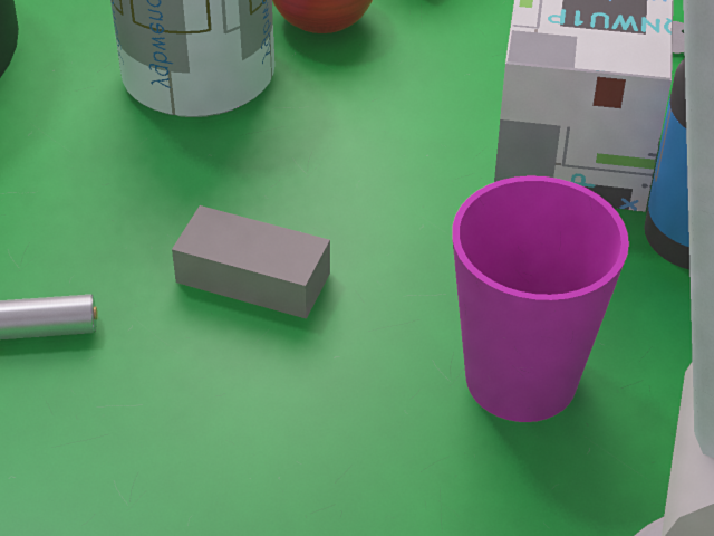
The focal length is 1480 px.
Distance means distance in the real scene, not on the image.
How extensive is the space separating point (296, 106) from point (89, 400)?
225mm

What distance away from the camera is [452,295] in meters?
0.714

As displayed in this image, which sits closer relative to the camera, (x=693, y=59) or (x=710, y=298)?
(x=693, y=59)

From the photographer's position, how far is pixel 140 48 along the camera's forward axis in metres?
0.774

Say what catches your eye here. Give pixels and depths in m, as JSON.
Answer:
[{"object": "box", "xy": [587, 94], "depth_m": 0.706}, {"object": "cup", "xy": [541, 256], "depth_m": 0.660}, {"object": "block", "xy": [252, 261], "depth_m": 0.697}]

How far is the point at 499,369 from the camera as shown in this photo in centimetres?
63.3

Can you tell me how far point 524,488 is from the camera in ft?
2.086

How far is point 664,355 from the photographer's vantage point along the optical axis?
2.258 ft

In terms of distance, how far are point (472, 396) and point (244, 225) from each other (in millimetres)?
140

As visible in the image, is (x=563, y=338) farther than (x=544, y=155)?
No

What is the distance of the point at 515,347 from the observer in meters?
0.616

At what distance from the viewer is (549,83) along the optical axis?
70.5cm

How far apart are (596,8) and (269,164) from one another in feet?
0.612

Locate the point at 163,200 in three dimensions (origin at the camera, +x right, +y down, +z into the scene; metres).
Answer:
(-0.100, -0.035, 0.760)

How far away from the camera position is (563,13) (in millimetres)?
727

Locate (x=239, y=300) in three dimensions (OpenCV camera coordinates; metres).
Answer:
(-0.057, 0.016, 0.711)

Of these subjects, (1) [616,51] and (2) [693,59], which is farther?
(1) [616,51]

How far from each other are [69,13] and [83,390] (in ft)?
0.948
